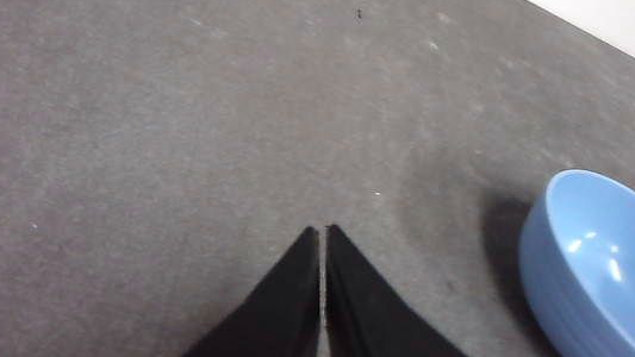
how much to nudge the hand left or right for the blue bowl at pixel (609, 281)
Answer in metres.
right by 0.173 metres
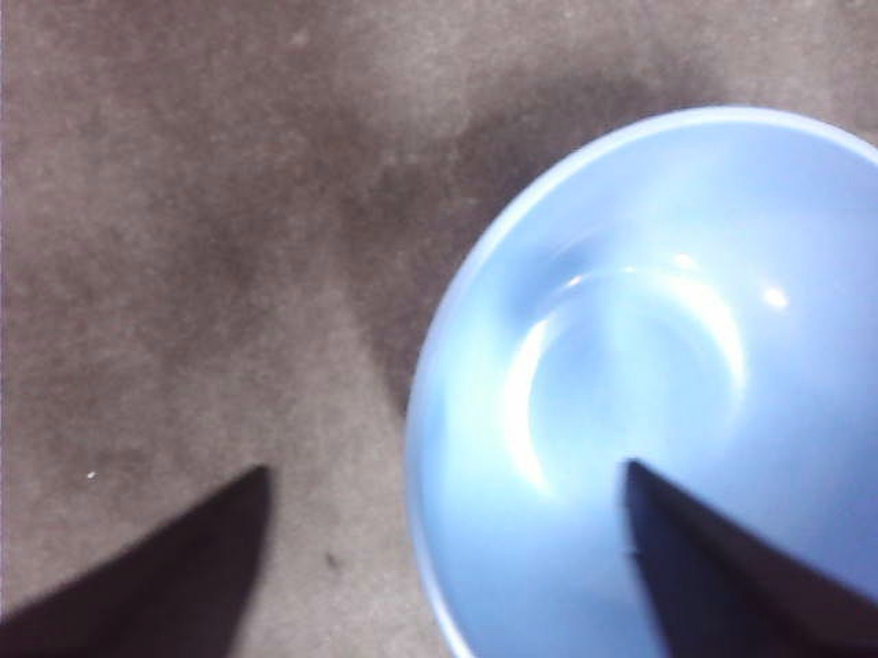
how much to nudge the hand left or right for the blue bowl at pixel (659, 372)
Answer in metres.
right by 0.055 metres
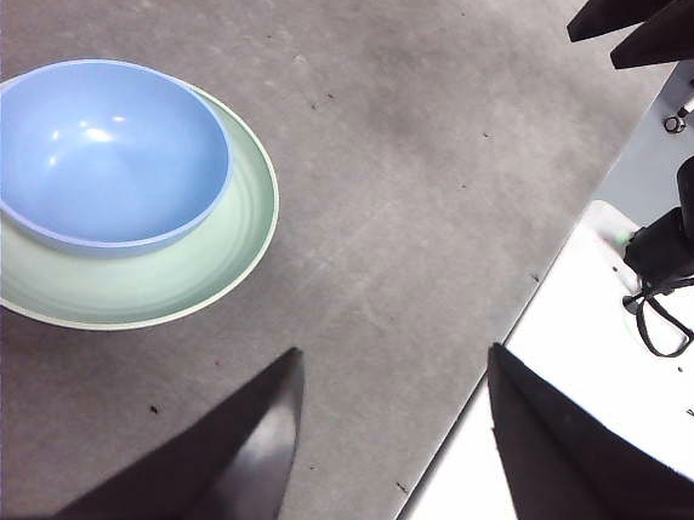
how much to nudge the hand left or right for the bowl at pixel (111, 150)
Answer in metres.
left by 0.182 metres
